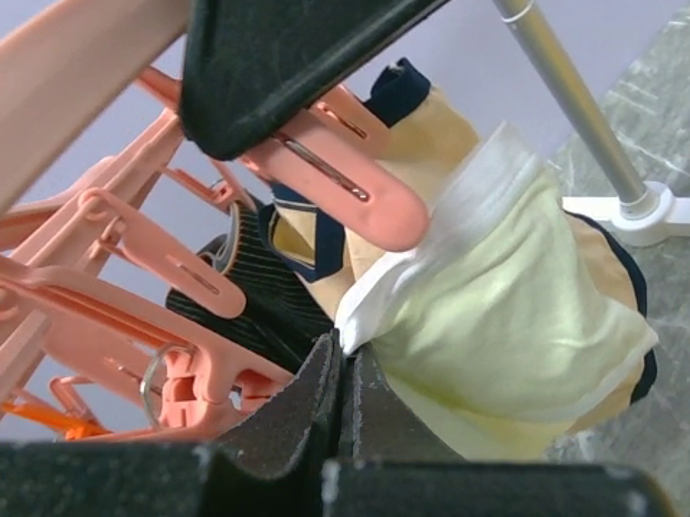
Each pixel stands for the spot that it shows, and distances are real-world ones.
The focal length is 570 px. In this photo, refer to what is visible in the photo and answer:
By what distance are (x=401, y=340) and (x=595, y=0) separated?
25.46 inches

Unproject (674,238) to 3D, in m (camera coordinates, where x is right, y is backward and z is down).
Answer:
(0.294, -0.487, -0.018)

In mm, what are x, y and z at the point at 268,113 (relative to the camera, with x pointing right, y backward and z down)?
(-15, -111, -28)

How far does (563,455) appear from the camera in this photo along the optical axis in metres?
0.435

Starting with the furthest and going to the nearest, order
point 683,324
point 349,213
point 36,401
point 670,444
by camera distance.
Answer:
point 683,324 → point 670,444 → point 36,401 → point 349,213

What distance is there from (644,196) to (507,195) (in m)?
0.404

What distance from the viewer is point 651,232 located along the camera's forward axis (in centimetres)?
48.9

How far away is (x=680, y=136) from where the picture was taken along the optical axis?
0.557m

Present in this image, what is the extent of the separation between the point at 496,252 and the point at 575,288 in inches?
1.08

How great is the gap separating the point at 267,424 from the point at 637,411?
1.364 feet

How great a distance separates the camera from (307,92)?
110 millimetres

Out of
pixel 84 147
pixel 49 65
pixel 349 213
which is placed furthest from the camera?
pixel 84 147

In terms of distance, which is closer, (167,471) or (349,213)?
(167,471)

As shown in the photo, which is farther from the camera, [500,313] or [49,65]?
[500,313]

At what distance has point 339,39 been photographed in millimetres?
107

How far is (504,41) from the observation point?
2.018 feet

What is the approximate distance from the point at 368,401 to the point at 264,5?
75mm

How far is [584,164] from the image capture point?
62.2 cm

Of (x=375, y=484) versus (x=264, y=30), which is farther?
(x=264, y=30)

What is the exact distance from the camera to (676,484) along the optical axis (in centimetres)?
36.8

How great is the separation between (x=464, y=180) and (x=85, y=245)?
15.0cm

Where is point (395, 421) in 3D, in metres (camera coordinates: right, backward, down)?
(0.008, -0.089, 0.026)

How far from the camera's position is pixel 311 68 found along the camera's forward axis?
0.356 feet
